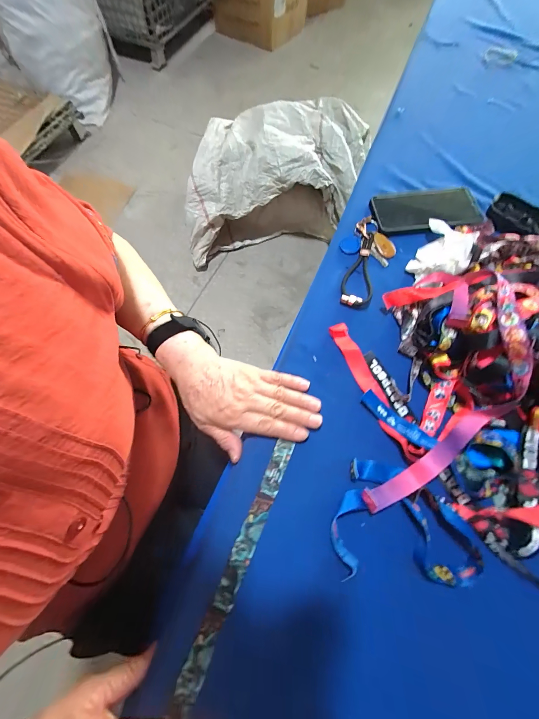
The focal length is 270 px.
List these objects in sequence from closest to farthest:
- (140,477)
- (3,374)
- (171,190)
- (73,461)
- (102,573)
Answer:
(3,374) < (73,461) < (102,573) < (140,477) < (171,190)

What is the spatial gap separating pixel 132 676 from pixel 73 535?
18.3cm

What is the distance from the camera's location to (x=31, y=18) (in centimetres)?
140.2

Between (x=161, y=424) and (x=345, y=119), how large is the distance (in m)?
1.51

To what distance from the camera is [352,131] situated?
1.21 meters

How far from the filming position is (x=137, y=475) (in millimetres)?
345

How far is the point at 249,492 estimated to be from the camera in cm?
36.4

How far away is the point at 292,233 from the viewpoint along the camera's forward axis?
137.7 cm

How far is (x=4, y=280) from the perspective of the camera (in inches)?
6.59

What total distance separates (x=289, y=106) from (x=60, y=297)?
1380mm

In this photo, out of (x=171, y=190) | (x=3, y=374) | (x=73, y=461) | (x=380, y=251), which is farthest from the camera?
(x=171, y=190)

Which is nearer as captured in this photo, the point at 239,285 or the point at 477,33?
the point at 477,33

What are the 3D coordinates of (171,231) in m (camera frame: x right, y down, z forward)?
(-0.453, -0.592, 1.261)

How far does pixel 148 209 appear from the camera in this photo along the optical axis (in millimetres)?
1407

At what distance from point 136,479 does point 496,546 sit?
40.2cm

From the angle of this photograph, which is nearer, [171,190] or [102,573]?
[102,573]

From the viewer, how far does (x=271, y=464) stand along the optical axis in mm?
311

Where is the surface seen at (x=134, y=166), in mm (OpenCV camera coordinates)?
(-778, -1114, 1579)

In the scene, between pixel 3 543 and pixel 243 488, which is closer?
pixel 3 543

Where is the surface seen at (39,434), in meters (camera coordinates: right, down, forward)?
(-0.150, 0.049, 0.178)

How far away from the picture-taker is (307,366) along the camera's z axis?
0.36 m

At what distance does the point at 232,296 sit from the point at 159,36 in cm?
188.7

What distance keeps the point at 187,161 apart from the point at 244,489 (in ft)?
5.53
